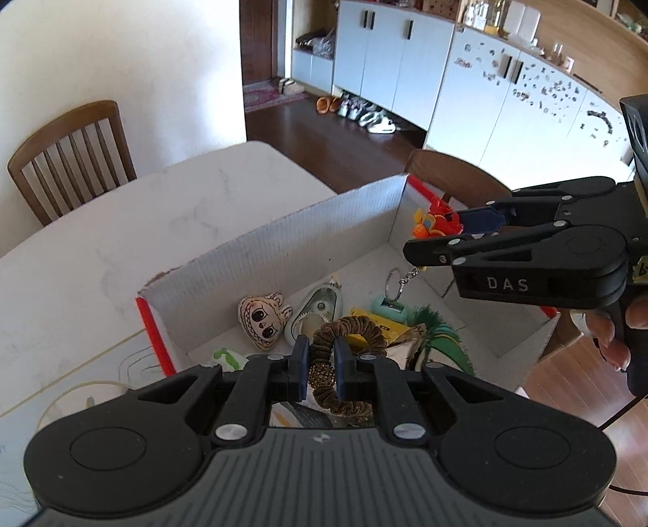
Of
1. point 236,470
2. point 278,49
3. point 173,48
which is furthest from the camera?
point 278,49

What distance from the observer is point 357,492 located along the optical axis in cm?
4.3

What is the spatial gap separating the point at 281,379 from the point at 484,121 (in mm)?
1871

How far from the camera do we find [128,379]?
0.256m

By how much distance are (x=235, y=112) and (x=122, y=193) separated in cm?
91.9

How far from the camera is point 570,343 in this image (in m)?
0.334

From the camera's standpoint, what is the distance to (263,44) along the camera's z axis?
2.296 m

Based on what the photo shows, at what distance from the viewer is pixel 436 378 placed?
8.5 centimetres

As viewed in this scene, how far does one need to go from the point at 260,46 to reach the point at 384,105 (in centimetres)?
144.9

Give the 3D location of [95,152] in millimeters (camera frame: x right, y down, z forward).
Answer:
(-801, -425, 797)

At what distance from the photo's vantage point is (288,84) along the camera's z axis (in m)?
2.389

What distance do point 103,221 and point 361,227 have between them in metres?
0.388

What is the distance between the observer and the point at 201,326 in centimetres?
26.6

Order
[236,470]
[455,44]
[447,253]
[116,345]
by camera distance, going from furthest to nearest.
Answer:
[455,44] > [116,345] > [447,253] > [236,470]

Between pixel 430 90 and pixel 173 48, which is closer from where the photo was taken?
pixel 173 48

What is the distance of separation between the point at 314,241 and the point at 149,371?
0.216 metres

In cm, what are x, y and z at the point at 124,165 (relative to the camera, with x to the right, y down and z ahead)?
(-71.4, -38.5, 88.4)

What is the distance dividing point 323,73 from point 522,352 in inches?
105.55

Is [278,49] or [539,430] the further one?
[278,49]

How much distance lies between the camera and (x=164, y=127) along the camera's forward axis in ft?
3.223

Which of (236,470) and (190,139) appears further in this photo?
(190,139)

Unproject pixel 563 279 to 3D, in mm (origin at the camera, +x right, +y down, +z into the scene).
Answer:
(90, 3, 86)

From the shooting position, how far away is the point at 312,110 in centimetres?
229.5
